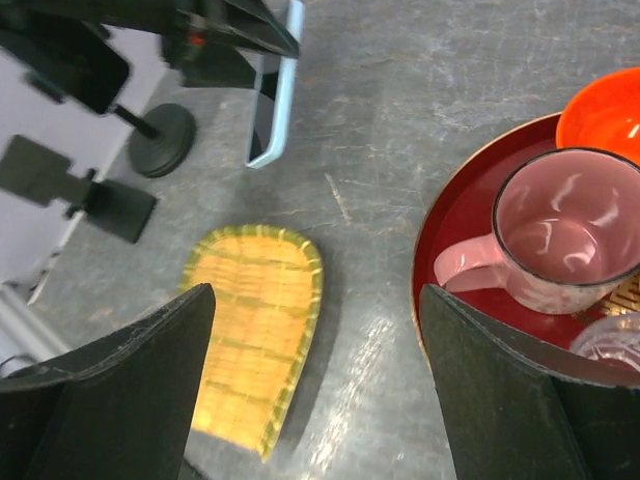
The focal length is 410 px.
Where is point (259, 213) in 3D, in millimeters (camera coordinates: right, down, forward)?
(-70, -31, 470)

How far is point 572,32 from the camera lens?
389mm

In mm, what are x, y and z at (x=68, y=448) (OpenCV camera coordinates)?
(-40, 33, 65)

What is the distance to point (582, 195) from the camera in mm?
264

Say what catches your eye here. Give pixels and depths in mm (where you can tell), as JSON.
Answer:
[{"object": "orange bowl", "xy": [614, 113], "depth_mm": 313}, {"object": "clear glass", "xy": [624, 346]}, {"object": "black phone stand", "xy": [161, 140], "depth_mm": 549}, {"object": "pink mug", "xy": [573, 226], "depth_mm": 314}, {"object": "red round tray", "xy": [458, 232], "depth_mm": 368}]

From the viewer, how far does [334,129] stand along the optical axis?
1.525ft

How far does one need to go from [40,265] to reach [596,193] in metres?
0.752

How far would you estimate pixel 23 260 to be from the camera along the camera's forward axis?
63.3 centimetres

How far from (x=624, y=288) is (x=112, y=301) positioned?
0.543m

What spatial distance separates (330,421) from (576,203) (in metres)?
0.271

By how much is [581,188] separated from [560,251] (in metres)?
0.084

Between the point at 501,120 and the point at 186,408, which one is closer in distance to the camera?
the point at 186,408

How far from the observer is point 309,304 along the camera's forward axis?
1.260 ft

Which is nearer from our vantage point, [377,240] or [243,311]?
[377,240]

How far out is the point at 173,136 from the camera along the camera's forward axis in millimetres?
545

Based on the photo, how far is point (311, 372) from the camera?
0.390 meters

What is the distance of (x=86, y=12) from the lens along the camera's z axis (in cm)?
29.3

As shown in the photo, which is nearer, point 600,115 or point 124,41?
point 600,115
